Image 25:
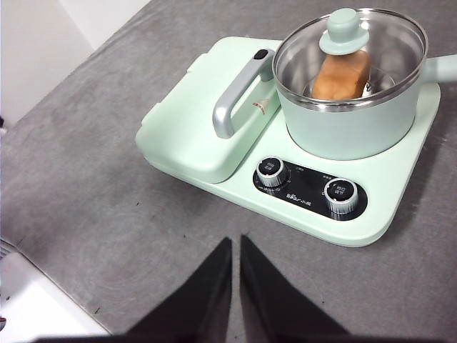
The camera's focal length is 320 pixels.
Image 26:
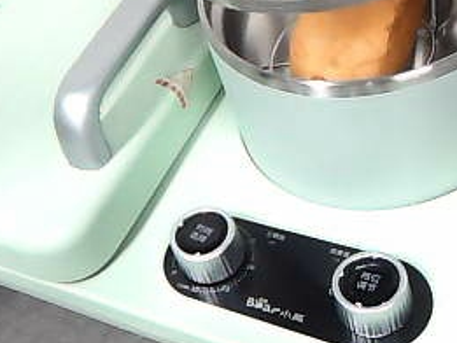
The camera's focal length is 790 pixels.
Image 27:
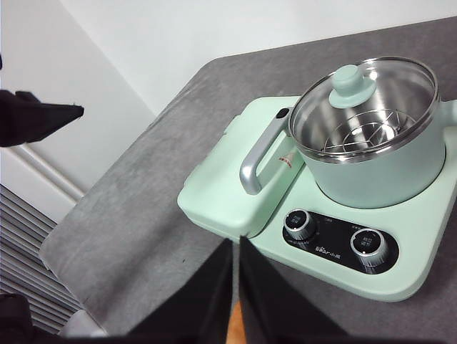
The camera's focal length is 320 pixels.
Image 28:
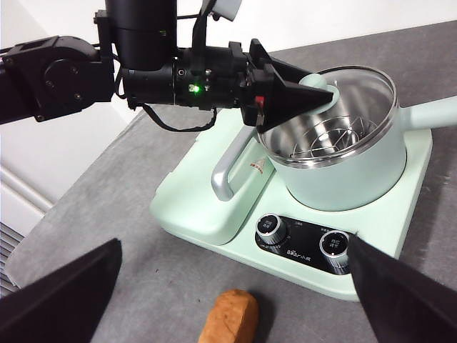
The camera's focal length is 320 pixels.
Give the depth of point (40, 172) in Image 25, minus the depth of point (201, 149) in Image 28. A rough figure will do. 0.09 meters.
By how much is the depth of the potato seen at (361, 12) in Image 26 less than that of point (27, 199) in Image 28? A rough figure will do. 1.05 meters.
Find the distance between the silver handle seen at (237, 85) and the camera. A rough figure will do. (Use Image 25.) 0.41 meters.
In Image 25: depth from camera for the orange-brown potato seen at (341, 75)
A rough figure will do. 0.35 meters.
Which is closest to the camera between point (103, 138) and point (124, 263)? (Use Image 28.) Point (124, 263).
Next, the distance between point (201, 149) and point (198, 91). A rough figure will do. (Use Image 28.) 0.25 meters.
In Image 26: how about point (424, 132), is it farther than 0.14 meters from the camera Yes.
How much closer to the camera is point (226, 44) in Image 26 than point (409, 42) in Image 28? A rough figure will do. 0.24 meters.
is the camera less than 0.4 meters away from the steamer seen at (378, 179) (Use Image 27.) Yes.
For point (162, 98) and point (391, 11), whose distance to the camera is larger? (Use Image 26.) Point (162, 98).
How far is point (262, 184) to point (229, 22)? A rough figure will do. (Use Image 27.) 0.71 meters.
